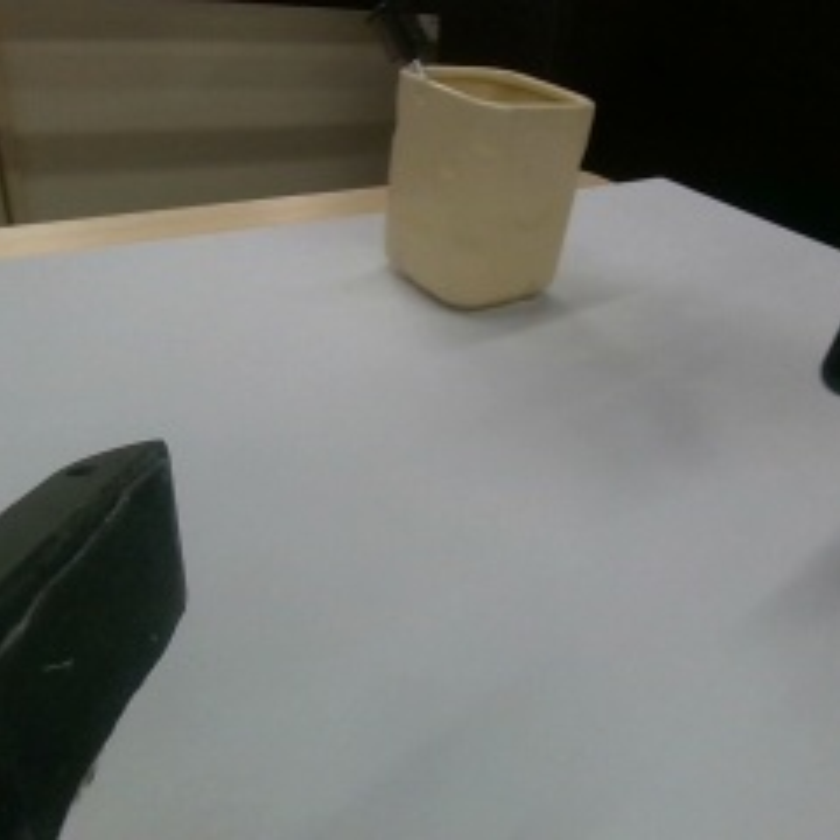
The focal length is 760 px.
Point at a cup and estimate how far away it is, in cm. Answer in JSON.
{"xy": [495, 127], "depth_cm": 35.2}
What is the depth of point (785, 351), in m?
0.431
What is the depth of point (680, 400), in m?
0.365
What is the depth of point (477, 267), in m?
0.392
